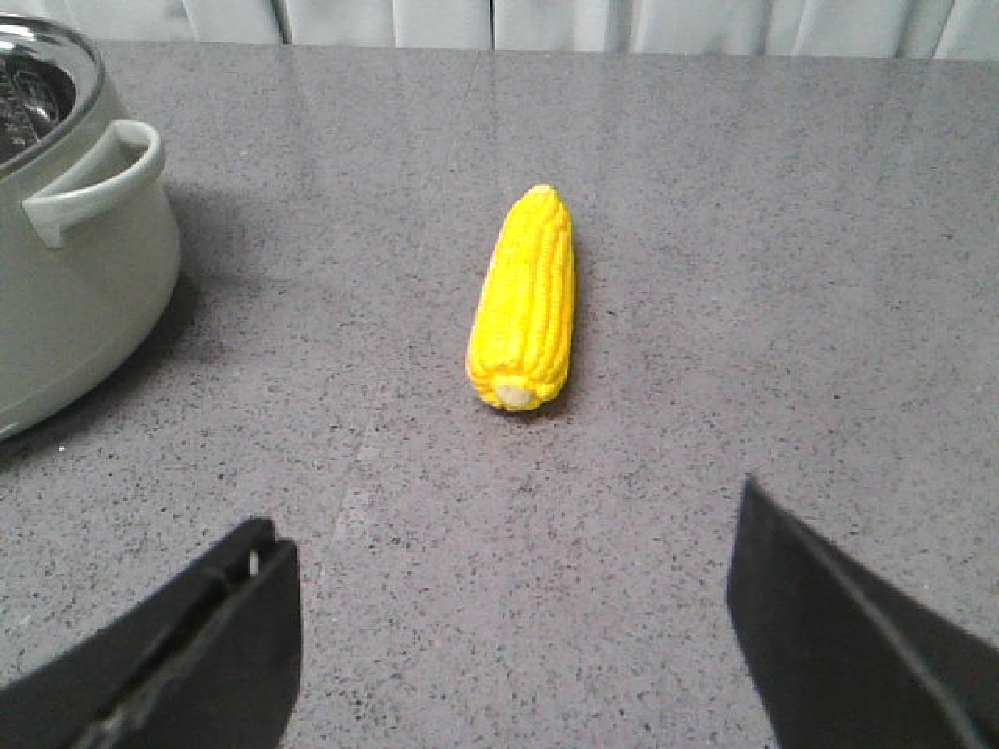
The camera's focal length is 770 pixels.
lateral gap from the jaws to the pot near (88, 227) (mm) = 189 to the left
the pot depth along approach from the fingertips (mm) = 249
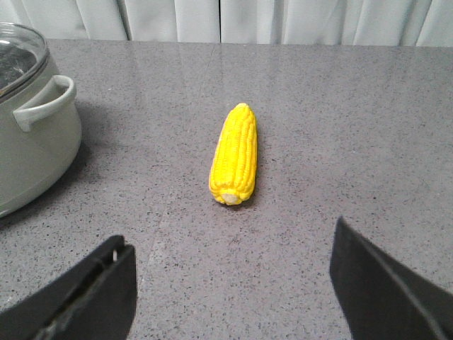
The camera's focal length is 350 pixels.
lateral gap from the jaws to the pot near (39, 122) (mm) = 192 to the left
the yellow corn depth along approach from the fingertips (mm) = 251
